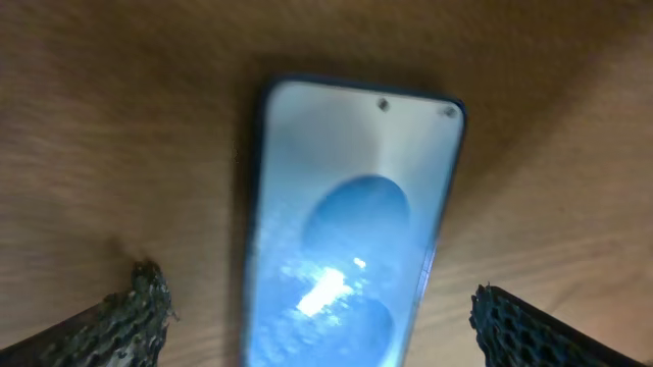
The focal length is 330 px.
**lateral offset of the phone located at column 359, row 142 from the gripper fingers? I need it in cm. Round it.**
Probably 1 centimeter to the right.

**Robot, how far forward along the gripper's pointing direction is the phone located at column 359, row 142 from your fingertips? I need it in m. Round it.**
Roughly 0.03 meters ahead of the tips.

